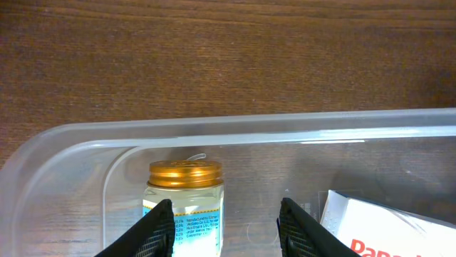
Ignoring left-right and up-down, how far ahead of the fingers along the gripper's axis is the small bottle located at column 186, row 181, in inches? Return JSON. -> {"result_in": 0.6}
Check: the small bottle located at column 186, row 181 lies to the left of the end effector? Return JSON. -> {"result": true}
